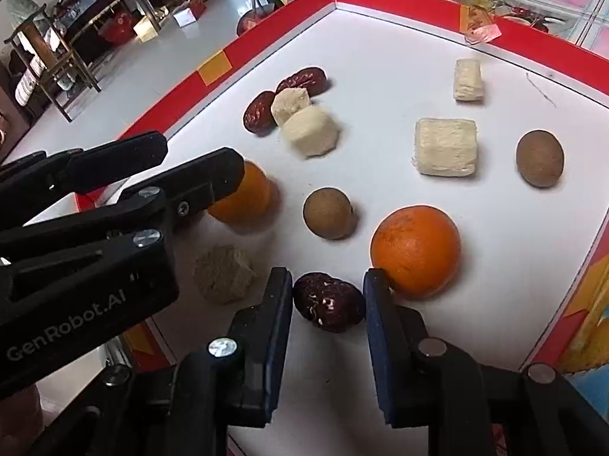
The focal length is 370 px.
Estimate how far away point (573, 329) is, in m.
0.089
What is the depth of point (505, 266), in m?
0.133
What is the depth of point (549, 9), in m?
0.238
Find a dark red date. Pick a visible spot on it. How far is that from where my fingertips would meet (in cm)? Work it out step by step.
Where the fingertips would meet: at (330, 284), depth ≈ 12.9 cm
Dark red date: at (330, 299), depth ≈ 11.5 cm
Forward = object depth - fingertip depth = 11.5 - 12.9 = -1.4 cm
Right of the fingertips ≈ 0.0 cm
Down from the fingertips ≈ 0.1 cm
Straight-line distance = √(forward² + right² + down²) = √((-1.4)² + 0.0² + 0.1²) = 1.4 cm
